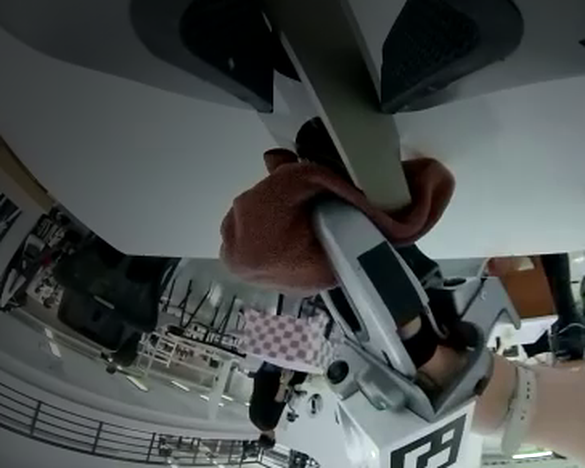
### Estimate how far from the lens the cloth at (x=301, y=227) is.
It's 0.12 m away.

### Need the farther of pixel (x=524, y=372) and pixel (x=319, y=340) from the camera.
Pixel (x=319, y=340).

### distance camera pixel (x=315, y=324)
About 2.02 m from the camera.

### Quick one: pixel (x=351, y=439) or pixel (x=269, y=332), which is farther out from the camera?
My answer is pixel (x=269, y=332).

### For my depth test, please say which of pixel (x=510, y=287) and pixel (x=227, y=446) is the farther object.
Farther: pixel (x=227, y=446)

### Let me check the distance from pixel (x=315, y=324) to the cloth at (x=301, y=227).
Looks like 2.07 m.

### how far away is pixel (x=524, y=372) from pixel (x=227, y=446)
They're about 7.51 m apart.

